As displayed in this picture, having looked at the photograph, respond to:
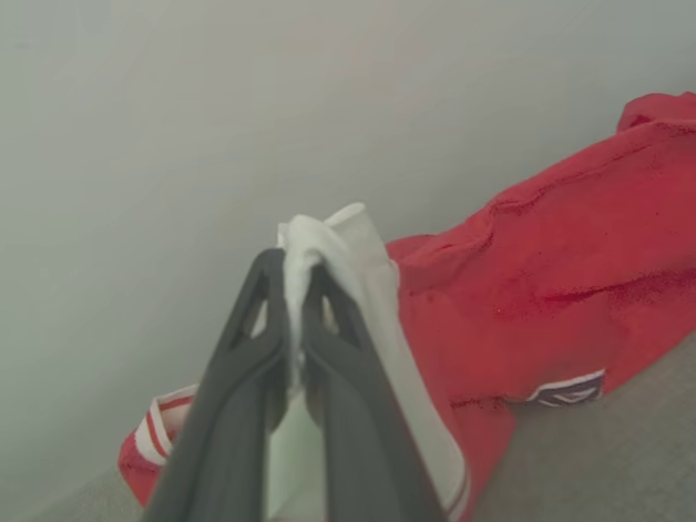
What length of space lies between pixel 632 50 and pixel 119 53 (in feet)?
1.381

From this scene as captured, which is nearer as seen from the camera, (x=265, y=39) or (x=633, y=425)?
(x=633, y=425)

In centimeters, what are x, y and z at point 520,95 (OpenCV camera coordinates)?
(14.4, -13.8, 44.7)

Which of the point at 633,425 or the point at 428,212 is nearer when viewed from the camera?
the point at 633,425

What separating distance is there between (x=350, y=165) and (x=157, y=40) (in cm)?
16.7

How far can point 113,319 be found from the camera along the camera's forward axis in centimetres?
41.1

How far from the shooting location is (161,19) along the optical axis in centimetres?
31.6

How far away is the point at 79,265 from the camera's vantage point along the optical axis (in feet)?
1.243

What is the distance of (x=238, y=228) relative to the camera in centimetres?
41.1

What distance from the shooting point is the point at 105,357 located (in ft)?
1.396

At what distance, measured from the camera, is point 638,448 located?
21.8cm

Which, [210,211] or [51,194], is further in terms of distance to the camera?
[210,211]

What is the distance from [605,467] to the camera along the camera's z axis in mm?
216

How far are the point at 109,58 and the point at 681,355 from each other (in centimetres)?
34.4

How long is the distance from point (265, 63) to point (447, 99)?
0.150 m

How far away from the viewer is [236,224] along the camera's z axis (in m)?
0.409

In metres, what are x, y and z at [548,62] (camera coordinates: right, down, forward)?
(0.165, -0.163, 0.440)
